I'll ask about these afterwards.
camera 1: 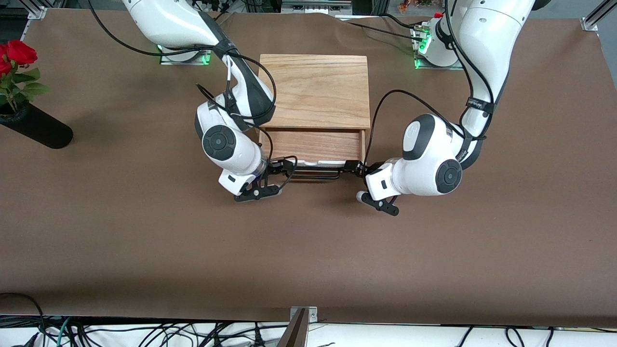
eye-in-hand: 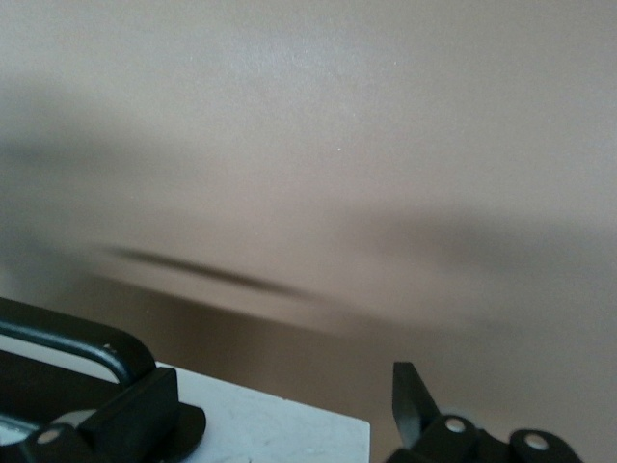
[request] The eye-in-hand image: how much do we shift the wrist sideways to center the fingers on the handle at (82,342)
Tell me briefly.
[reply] I'd say 72 mm to the left.
